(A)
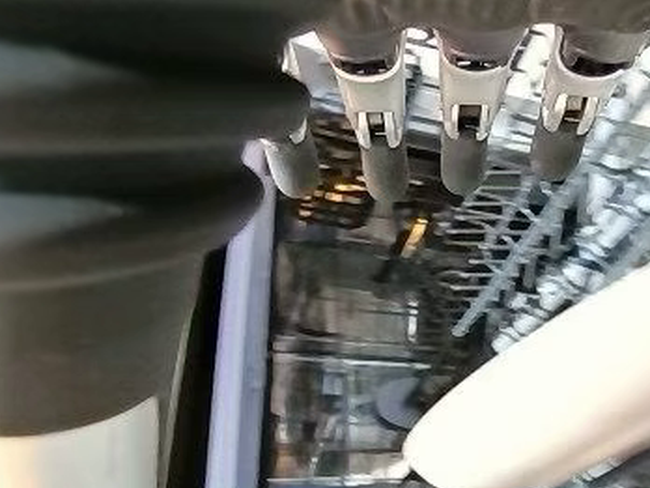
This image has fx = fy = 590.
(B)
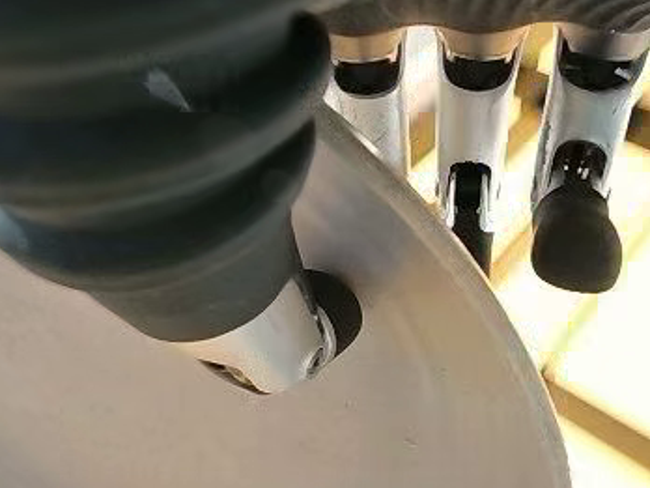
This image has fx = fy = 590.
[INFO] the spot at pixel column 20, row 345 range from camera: 183 millimeters.
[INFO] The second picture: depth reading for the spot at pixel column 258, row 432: 172 millimeters.
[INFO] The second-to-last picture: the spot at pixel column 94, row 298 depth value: 63 millimeters.
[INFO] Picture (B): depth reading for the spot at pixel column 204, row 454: 183 millimeters.
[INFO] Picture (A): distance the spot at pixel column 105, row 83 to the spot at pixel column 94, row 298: 21 millimeters.
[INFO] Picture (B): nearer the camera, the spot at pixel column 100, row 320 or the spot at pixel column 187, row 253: The spot at pixel column 187, row 253.
